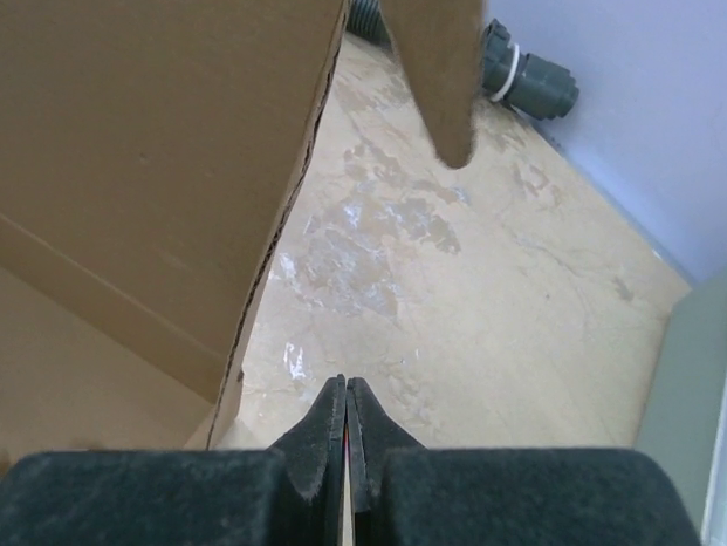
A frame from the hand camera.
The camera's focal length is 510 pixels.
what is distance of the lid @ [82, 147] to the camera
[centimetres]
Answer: 18
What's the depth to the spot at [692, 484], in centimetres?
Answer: 25
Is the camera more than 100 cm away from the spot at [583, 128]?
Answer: no
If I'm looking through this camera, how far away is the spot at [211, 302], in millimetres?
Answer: 213
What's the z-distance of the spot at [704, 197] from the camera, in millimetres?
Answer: 457
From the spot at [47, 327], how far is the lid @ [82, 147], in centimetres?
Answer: 16
